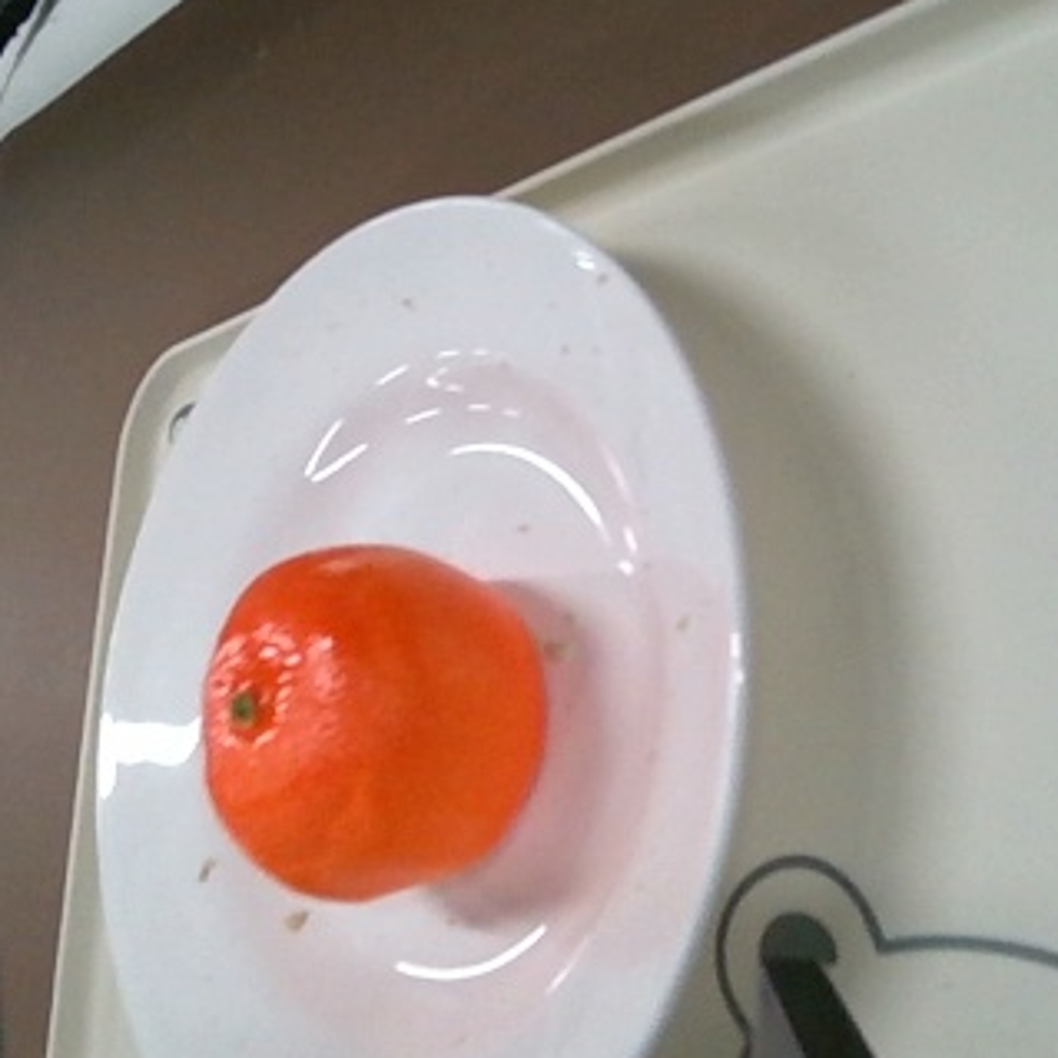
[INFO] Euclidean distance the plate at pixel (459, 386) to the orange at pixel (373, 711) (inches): 3.8
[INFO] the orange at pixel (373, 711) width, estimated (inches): 2.7
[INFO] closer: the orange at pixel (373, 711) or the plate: orange
